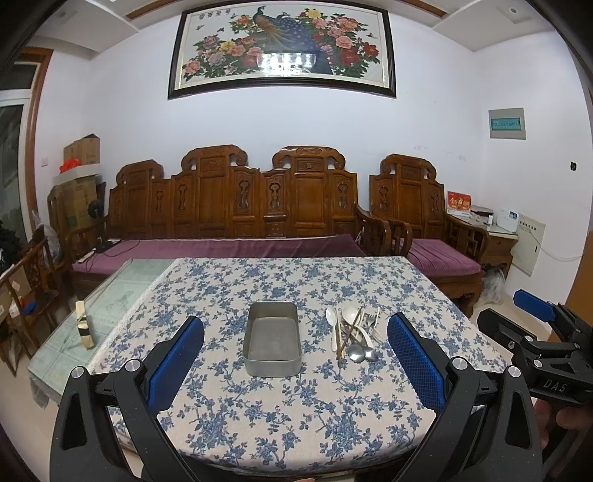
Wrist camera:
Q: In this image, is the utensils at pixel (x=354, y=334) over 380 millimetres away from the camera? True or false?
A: true
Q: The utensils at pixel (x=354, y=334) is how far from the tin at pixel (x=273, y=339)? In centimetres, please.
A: approximately 20.7 centimetres
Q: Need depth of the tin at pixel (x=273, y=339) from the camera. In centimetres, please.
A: approximately 52.9 centimetres
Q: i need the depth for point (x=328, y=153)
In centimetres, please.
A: approximately 152.0 centimetres
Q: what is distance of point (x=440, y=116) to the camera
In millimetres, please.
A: approximately 1410 millimetres
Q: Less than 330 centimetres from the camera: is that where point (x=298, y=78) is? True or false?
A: true
